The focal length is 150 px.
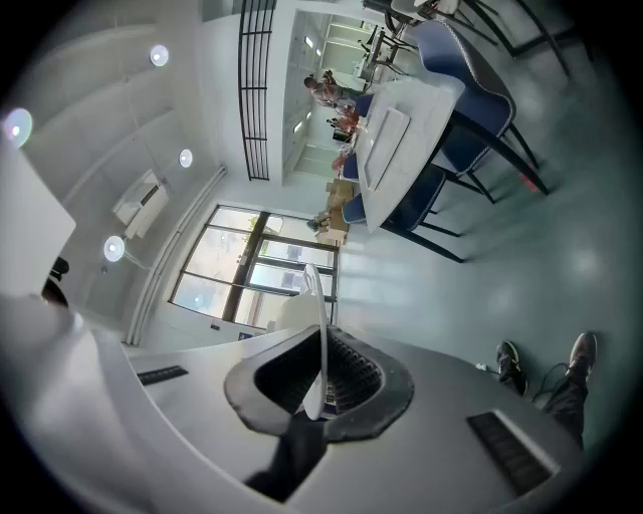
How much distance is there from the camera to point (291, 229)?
461.8 centimetres

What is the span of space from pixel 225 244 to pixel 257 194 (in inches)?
78.36

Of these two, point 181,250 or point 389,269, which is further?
point 181,250

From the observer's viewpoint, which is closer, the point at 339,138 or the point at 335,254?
the point at 335,254

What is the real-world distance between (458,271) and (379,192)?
0.755m

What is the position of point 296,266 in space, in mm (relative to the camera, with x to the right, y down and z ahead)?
(-714, 384, 4075)

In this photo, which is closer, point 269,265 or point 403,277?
point 403,277

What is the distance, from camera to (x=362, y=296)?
2342 millimetres

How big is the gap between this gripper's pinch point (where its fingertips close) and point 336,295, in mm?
3897

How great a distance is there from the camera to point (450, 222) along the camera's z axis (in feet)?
3.014

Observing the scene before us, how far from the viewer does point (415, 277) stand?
4.074 feet

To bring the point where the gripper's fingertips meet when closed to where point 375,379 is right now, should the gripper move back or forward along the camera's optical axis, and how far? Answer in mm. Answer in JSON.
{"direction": "back", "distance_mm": 50}

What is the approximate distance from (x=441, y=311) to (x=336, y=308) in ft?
9.880

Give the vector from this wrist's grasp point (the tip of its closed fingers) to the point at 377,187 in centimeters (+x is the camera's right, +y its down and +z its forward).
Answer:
(26.6, -36.6, 56.6)

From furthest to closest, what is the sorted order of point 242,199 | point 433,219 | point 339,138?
point 339,138 → point 242,199 → point 433,219

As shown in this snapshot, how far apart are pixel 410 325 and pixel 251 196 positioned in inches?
209.95

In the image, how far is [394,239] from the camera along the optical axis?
1.736 meters

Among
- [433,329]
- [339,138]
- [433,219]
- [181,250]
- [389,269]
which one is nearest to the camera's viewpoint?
[433,329]

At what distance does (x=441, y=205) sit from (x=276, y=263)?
12.412ft

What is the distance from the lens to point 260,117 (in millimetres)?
3246

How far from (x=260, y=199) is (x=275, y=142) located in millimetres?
1854

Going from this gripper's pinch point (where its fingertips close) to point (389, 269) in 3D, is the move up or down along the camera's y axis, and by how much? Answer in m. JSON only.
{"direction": "down", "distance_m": 0.153}

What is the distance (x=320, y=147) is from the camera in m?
6.485

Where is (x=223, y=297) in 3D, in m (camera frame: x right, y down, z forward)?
(-2.485, 1.132, 3.317)

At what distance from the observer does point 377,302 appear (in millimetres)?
1835

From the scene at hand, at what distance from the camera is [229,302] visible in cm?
329.8

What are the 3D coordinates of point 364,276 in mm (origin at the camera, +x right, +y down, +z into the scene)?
(673, 397, 2428)
